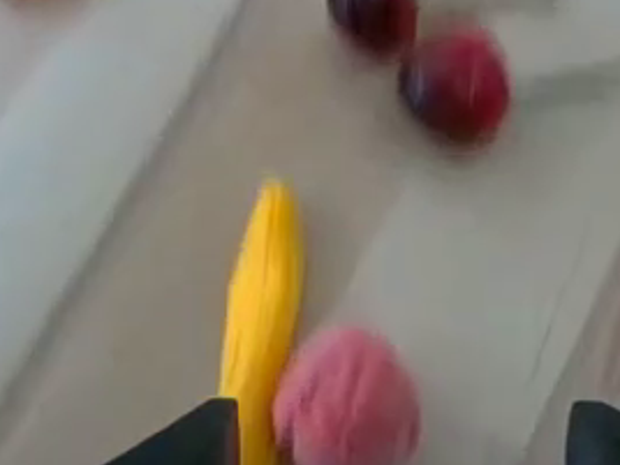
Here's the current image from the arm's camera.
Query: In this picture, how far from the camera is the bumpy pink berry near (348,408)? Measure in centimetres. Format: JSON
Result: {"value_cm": 12.3}
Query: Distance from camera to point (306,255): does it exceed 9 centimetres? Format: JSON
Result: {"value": true}
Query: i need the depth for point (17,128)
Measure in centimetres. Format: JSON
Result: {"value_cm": 17.1}
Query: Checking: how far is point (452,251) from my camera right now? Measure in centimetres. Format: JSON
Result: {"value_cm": 14.8}
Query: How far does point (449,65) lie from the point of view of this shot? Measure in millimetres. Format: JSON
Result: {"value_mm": 145}
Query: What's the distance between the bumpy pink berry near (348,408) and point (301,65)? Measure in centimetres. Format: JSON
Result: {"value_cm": 8.0}
